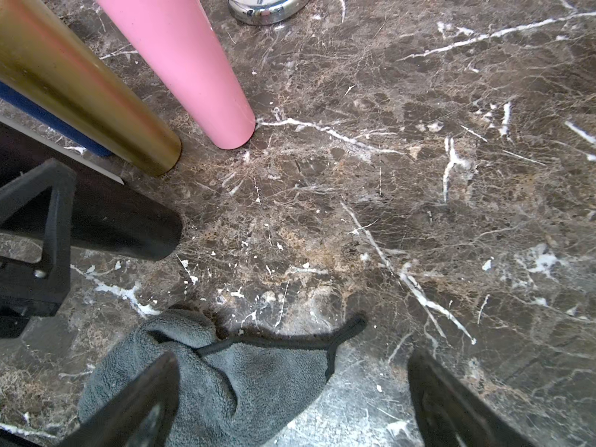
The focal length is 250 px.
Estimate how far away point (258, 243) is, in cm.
28.6
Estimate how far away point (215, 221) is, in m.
0.303
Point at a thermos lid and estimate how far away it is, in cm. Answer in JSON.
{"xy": [248, 16], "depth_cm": 36.5}
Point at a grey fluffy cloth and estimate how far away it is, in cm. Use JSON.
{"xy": [250, 380], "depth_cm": 21.8}
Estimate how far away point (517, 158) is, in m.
0.257
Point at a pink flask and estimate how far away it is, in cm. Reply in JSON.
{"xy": [166, 28], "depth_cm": 18.1}
